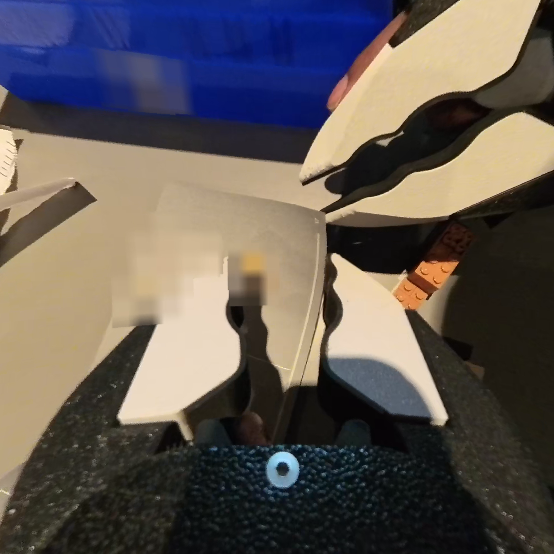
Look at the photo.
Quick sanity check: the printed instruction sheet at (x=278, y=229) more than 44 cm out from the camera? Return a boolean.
False
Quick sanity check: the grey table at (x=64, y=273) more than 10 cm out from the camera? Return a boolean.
True
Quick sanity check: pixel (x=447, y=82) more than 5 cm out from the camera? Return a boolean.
True
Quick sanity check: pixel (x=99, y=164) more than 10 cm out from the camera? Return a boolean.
True
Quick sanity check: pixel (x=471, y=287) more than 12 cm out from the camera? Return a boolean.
True
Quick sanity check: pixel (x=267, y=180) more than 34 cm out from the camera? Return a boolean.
False
